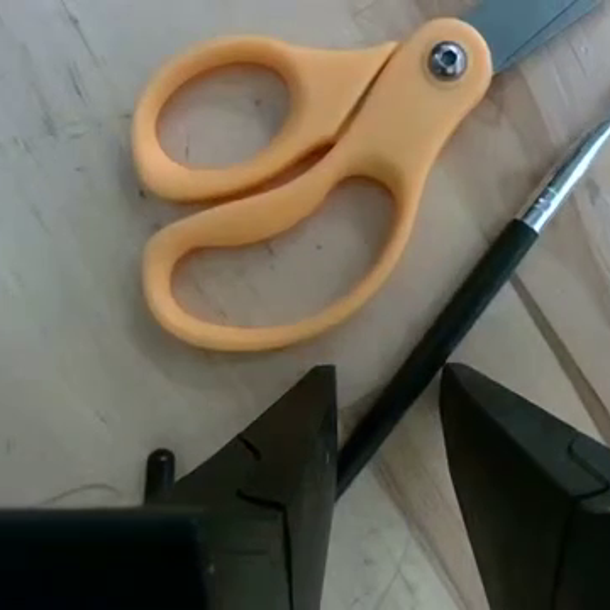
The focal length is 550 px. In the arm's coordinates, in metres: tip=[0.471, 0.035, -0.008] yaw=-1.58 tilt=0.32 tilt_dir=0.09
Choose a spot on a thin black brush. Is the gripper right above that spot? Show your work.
Thin black brush: at (488, 278)
Going straight down, the gripper lands at: (403, 400)
Error right in the picture ≈ 0.017 m
Error up in the picture ≈ 0.024 m
Picture right, in the arm's axes = (cos(yaw), sin(yaw)) = (cos(-1.58), sin(-1.58)) = (-0.009, -1.000)
Picture up, in the arm's axes = (-sin(yaw), cos(yaw)) = (1.000, -0.009)
Move = error right × picture right + error up × picture up = 0.017 × (-0.009, -1.000) + 0.024 × (1.000, -0.009) = (0.024, -0.017) m
Target = tip + move = (0.471, 0.035) + (0.024, -0.017) = (0.495, 0.018) m
Distance to move = √(0.024² + (-0.017)²) = 0.029 m
Lined up (within 0.02 m)? 0.029 ≥ 0.02, so no
